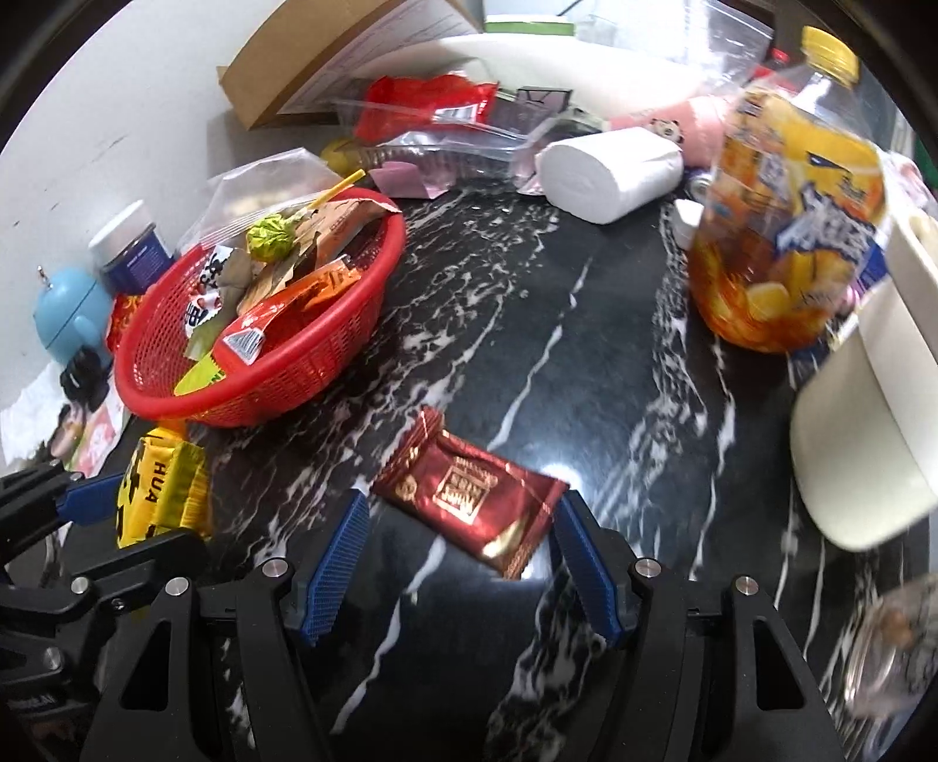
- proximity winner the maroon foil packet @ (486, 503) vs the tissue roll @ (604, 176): maroon foil packet
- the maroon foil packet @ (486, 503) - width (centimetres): 4
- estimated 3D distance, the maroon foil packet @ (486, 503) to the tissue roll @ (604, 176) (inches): 9
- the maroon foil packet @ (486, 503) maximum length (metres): 0.07
